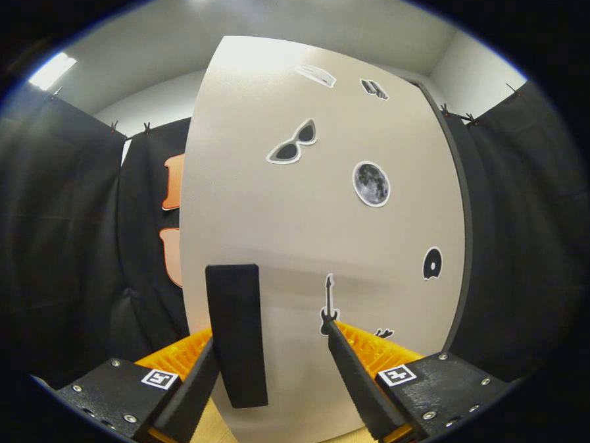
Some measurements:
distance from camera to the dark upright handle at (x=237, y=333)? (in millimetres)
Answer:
approximately 109 millimetres
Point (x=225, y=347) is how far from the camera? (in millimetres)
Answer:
approximately 104 millimetres
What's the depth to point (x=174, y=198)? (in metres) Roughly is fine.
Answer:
approximately 0.88 metres
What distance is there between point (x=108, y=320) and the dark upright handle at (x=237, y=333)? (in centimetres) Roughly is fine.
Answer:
approximately 115 centimetres
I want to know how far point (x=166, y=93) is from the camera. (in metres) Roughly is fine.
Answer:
approximately 1.18 metres
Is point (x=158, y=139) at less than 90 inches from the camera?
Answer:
yes
